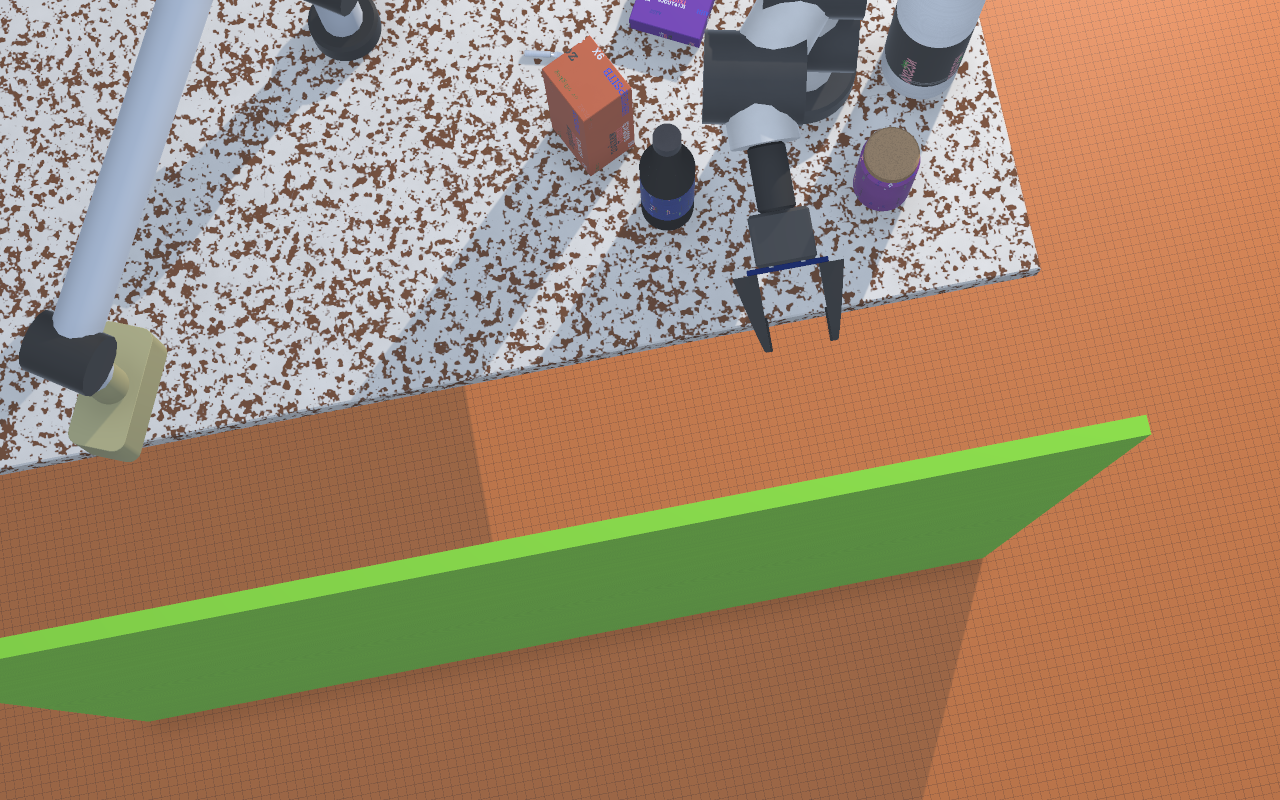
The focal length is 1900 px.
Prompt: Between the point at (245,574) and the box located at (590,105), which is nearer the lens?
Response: Between the box located at (590,105) and the point at (245,574), the one more in the foreground is the box located at (590,105).

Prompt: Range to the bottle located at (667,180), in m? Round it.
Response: From where the picture was taken, the bottle located at (667,180) is about 2.0m away.

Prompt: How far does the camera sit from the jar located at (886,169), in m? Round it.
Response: The jar located at (886,169) has a depth from the camera of 2.0m.

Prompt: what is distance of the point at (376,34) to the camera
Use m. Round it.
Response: The camera is separated from the point at (376,34) by 2.2m.

